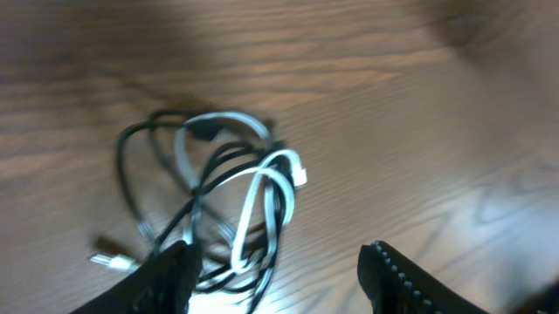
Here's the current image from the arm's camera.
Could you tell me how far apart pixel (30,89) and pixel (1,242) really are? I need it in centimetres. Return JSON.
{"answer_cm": 10.1}
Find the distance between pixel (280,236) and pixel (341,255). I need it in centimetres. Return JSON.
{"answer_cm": 7.1}
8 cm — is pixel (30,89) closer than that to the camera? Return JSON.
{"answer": false}
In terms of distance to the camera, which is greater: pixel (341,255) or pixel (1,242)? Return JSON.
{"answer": "pixel (341,255)"}
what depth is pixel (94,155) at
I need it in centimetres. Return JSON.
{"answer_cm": 20.2}
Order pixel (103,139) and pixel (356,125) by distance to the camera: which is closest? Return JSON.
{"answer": "pixel (103,139)"}
